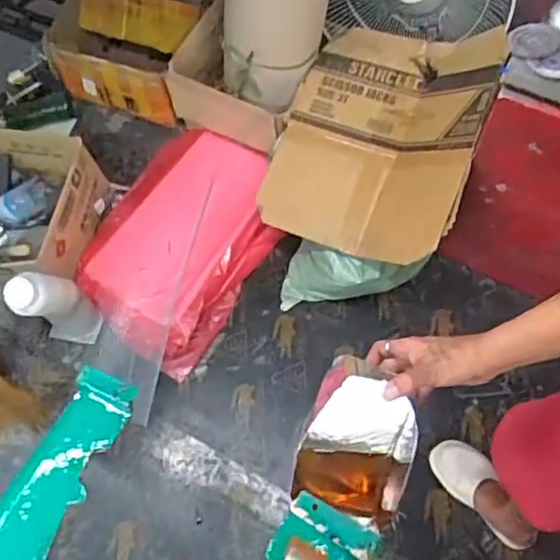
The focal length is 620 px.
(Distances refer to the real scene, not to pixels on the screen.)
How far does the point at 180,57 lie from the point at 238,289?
2.069ft

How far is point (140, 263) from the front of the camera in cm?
157.6

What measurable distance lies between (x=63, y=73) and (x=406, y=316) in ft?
3.87

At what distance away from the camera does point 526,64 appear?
105.5cm

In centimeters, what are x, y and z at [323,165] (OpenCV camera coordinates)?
(10.2, -27.1, 144.5)

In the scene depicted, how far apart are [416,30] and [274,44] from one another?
0.34 metres

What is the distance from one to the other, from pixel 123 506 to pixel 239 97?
101.5 cm

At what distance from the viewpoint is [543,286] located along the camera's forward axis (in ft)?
4.69

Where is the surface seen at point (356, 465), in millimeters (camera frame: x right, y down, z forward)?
(93, 224, 741)

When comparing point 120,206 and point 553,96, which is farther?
point 120,206

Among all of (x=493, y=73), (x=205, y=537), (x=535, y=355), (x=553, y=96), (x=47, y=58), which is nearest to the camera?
(x=535, y=355)

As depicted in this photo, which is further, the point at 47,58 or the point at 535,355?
the point at 47,58

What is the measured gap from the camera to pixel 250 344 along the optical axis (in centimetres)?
155.4

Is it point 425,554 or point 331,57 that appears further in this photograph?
point 331,57

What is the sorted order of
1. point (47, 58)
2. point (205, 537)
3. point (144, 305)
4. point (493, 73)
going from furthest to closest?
point (47, 58) > point (144, 305) > point (205, 537) > point (493, 73)

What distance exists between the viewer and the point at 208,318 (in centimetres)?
155.9

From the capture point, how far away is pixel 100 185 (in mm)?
1732

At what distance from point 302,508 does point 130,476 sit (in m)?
0.88

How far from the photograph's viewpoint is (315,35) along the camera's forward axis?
1.50 metres

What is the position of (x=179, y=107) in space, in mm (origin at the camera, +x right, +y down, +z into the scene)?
(-263, -451, 1619)

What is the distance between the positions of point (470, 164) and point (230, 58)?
0.63 m

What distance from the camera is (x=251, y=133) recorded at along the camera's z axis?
5.378 feet

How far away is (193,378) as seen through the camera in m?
1.52
